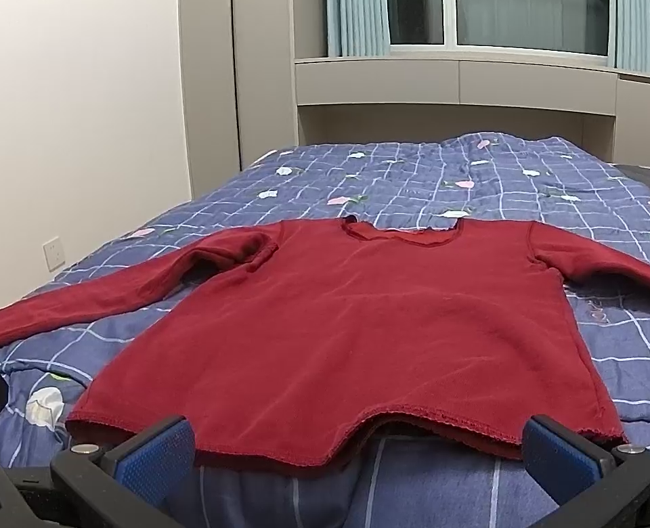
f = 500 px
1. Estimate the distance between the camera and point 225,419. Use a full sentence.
Seen from the camera, point 225,419 lies at a depth of 31.6 cm.
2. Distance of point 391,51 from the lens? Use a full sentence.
The depth of point 391,51 is 244.5 cm.
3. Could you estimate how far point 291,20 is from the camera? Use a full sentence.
The depth at point 291,20 is 198.6 cm.
